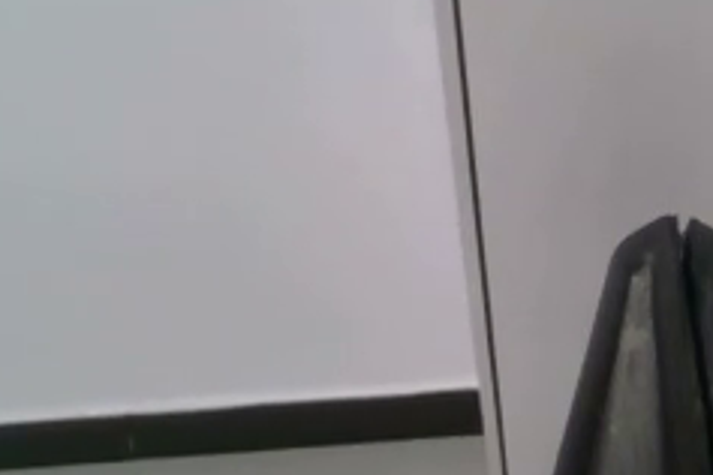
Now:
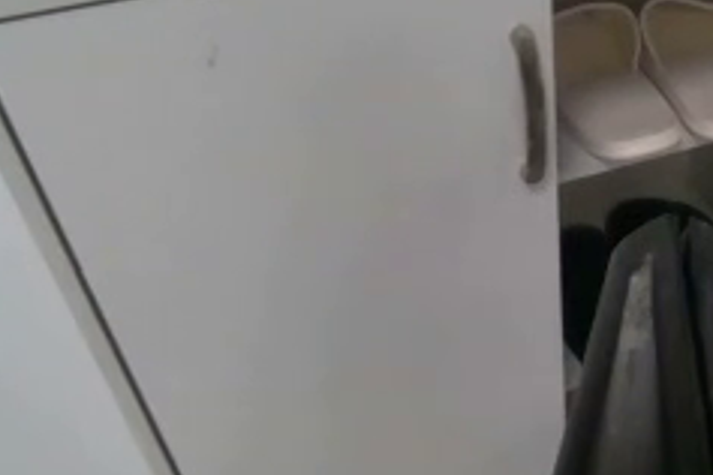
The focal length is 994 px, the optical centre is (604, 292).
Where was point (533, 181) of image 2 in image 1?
out of view
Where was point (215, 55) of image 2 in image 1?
out of view
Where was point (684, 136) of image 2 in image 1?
out of view
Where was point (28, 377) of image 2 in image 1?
[352, 209]
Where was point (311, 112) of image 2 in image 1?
out of view
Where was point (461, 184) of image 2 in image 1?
out of view
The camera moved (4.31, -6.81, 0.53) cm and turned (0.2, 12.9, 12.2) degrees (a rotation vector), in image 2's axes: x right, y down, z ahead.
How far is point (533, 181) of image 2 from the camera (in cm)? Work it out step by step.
Match in image 1: out of view, so can't triangulate
Depth by eye ~ 50.4 cm
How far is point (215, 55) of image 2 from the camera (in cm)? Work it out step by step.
Match in image 1: out of view, so can't triangulate
Depth by eye ~ 39.2 cm
